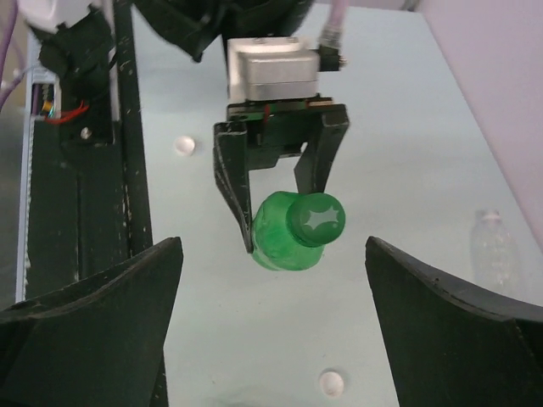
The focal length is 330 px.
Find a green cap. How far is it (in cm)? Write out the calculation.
Position in the image: (316, 216)
Opposite edges: (297, 199), (336, 238)
Size in the image = √((336 − 297)² + (238 − 199)²) = 55 px
True size ≈ 3.2 cm
Depth = focal length × true size ÷ size in the image = 330 × 3.2 ÷ 55 = 19.2 cm
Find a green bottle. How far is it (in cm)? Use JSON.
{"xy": [294, 225], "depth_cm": 19.2}
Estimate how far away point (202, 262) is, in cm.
47.4
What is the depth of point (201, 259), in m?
0.48
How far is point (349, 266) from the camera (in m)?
0.53
